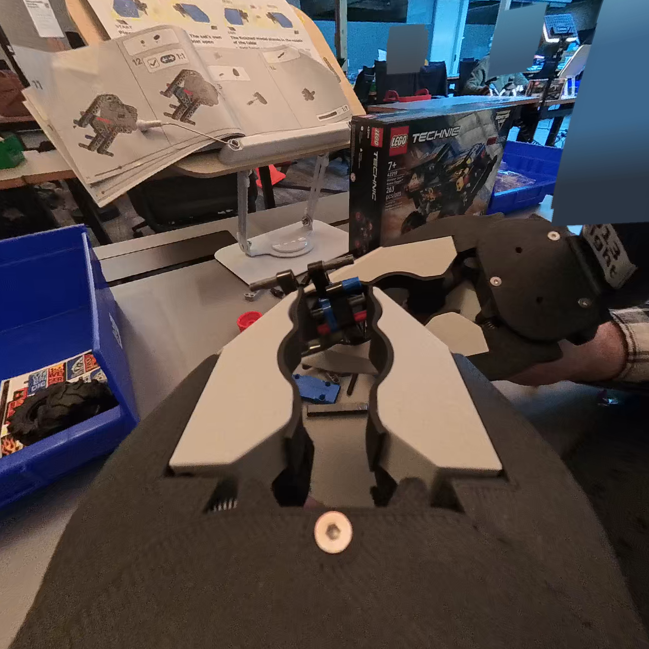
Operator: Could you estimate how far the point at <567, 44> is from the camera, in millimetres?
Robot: About 2158 millimetres from the camera.
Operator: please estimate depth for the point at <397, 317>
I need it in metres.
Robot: Its depth is about 0.110 metres.
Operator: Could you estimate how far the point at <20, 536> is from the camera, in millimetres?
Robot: I'd say 214 millimetres.
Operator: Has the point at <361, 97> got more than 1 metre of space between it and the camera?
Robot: yes
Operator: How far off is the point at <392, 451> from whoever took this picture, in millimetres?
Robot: Somewhere near 68 millimetres.
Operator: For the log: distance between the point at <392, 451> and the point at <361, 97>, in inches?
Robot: roughly 156.3 inches
